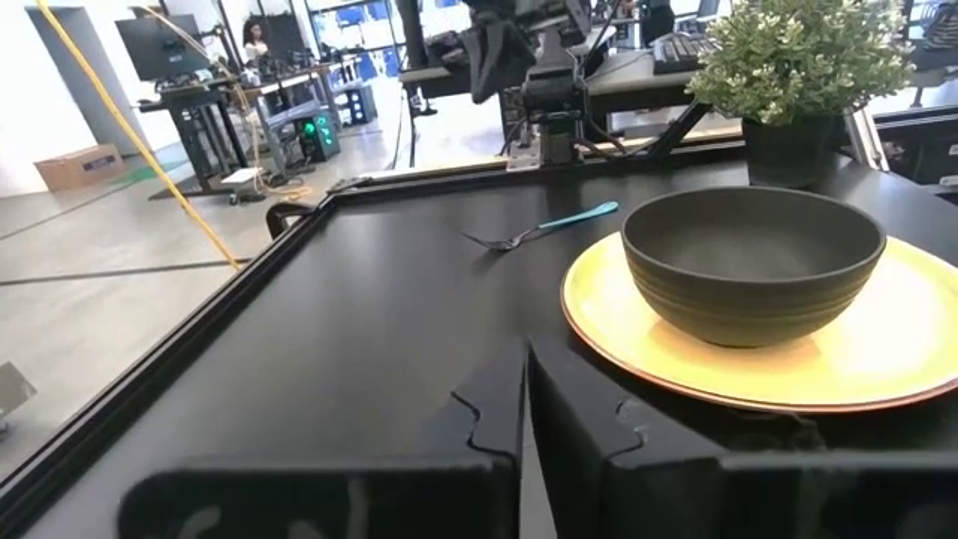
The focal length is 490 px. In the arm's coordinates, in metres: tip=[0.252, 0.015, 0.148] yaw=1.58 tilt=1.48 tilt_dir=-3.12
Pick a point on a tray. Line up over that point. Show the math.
Tray: at (876, 361)
Spot straight below the gripper: below the picture
Offset right in the picture ~ 0.201 m
Offset up in the picture ~ 0.143 m
Picture right, in the arm's axes = (cos(yaw), sin(yaw)) = (cos(1.58), sin(1.58)) = (-0.009, 1.000)
Picture up, in the arm's axes = (-sin(yaw), cos(yaw)) = (-1.000, -0.009)
Move = offset right * picture right + offset up * picture up = 0.201 * (-0.009, 1.000) + 0.143 * (-1.000, -0.009) = (-0.145, 0.200) m
Goal = tip + move = (0.252, 0.015) + (-0.145, 0.200) = (0.107, 0.215) m
Length of the move = sqrt((-0.145)**2 + 0.200**2) = 0.247 m
Lined up before the move (within 0.02 m)? 0.247 >= 0.02, so no
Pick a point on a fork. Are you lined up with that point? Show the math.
Fork: at (503, 246)
Spot straight below the gripper: below the picture
Offset right in the picture ~ -0.012 m
Offset up in the picture ~ 0.412 m
Picture right, in the arm's axes = (cos(yaw), sin(yaw)) = (cos(1.58), sin(1.58)) = (-0.009, 1.000)
Picture up, in the arm's axes = (-sin(yaw), cos(yaw)) = (-1.000, -0.009)
Move = offset right * picture right + offset up * picture up = -0.012 * (-0.009, 1.000) + 0.412 * (-1.000, -0.009) = (-0.412, -0.016) m
Goal = tip + move = (0.252, 0.015) + (-0.412, -0.016) = (-0.160, -0.001) m
Length of the move = sqrt((-0.412)**2 + (-0.016)**2) = 0.412 m
Lined up (within 0.02 m)? 0.412 >= 0.02, so no
